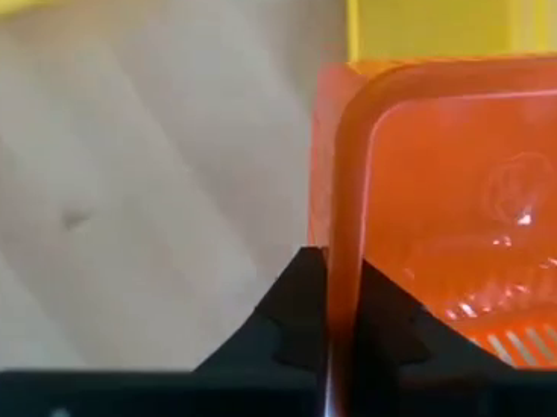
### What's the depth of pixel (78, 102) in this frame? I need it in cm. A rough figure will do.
33 cm.

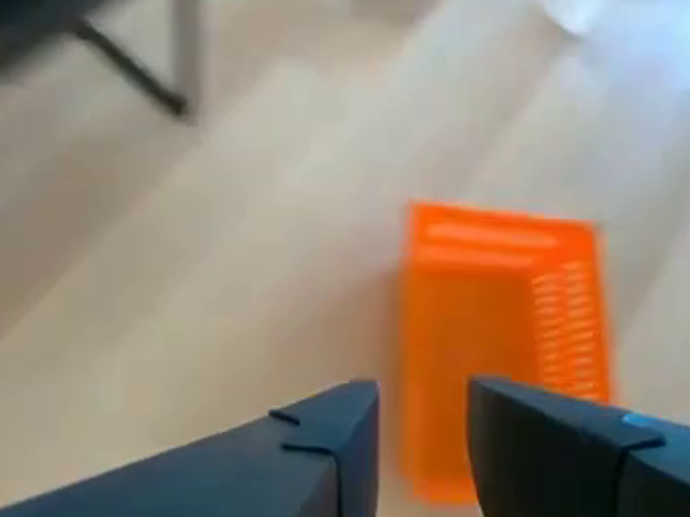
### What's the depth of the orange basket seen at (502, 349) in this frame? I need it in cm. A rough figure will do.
41 cm.

